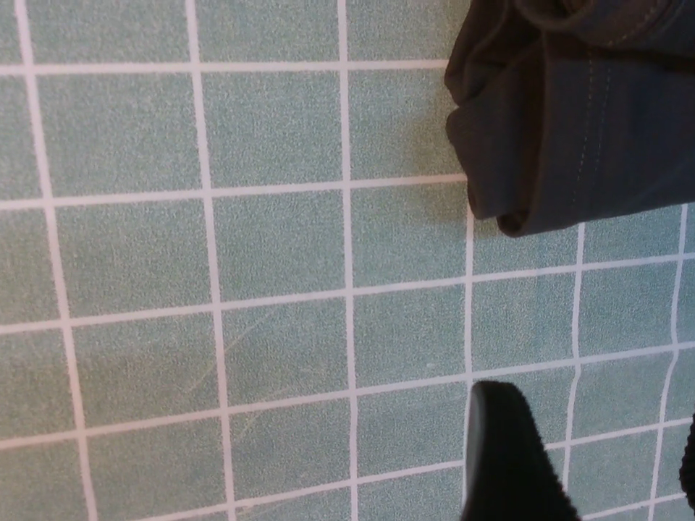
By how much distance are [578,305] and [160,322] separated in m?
0.162

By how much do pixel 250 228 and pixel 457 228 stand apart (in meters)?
0.076

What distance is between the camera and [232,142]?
0.214 m

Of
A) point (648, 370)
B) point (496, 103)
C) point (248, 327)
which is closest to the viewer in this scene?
point (496, 103)

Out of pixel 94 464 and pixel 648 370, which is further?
pixel 648 370

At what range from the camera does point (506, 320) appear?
0.257m

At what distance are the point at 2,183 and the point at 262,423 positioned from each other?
11.7 centimetres

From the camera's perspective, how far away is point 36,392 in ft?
0.709

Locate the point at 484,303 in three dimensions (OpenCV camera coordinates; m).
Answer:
(0.053, 0.017, 0.253)

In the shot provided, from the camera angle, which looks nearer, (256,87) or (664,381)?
(256,87)

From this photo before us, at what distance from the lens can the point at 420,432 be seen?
25.9cm

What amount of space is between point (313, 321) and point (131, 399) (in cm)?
6.8

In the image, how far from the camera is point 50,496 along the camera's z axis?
226mm

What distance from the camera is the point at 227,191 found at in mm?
217

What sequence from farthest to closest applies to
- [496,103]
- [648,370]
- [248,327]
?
[648,370]
[248,327]
[496,103]

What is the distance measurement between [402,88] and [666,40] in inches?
3.19

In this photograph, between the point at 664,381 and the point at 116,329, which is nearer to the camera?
the point at 116,329

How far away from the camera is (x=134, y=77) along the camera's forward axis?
0.201 metres

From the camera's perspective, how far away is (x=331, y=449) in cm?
25.0

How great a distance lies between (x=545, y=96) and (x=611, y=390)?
14.3 centimetres

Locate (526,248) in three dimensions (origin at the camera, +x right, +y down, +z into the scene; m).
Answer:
(0.069, -0.005, 0.251)

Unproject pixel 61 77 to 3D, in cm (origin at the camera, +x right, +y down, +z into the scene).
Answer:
(-8.4, -5.4, 19.6)

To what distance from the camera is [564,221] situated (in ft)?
0.724
